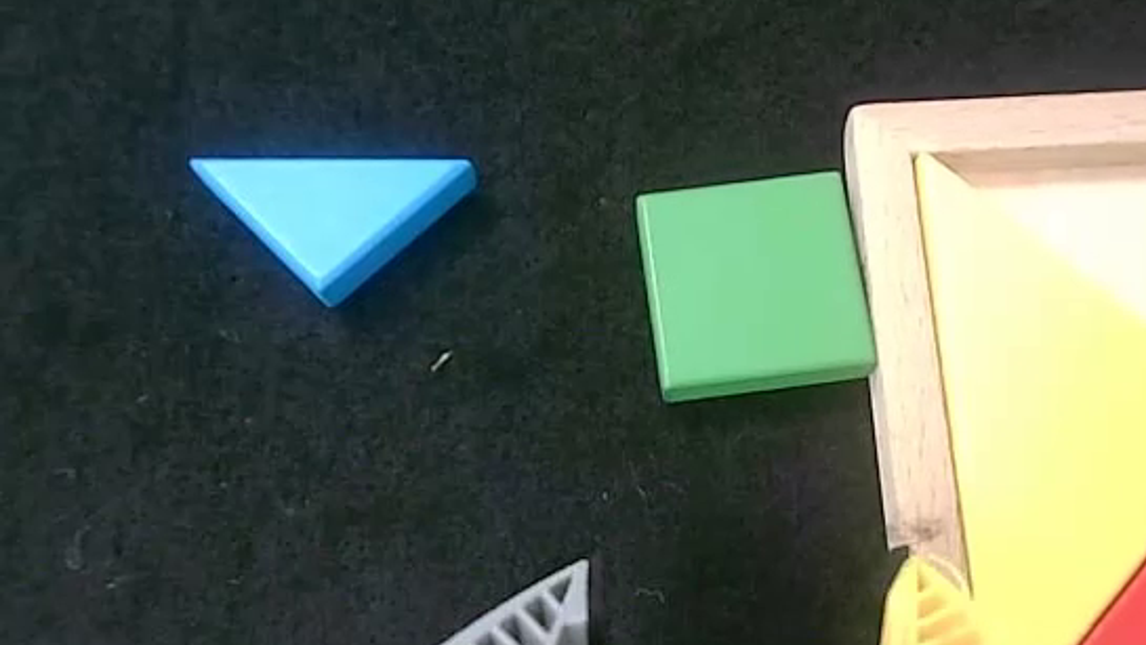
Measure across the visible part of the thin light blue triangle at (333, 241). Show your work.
Real size: about 2.5 cm
Edges: (333, 158), (333, 305)
Size in pixels = 305 - 158 = 147 px
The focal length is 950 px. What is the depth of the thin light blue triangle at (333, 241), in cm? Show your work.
Depth = focal length * real size / size in pixels = 950 * 2.5 / 147 = 16.2 cm
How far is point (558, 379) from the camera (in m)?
0.160
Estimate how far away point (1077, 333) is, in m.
0.158
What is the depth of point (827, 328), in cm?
15.4
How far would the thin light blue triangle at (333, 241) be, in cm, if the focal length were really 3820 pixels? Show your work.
Depth = focal length * real size / size in pixels = 3820 * 2.5 / 147 = 65.0 cm
